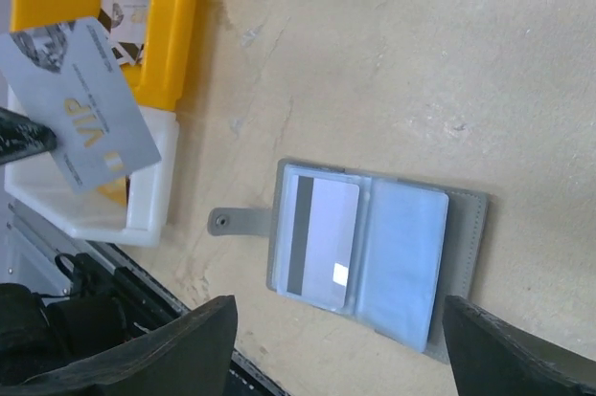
[request] tcp to the card at 57,64 along the approach axis, how far
Answer in inches. Digits only.
[reply] 5.2
[request] What's the forward offset of the yellow bin at 156,77 from the fingertips along the tool axis? Answer in inches. Digits only.
[reply] 9.3
[request] The card at 57,64 left of the gripper?
[reply] Yes
[request] Which side would I find the yellow bin at 156,77 on relative to my fingers, left or right?
[reply] left
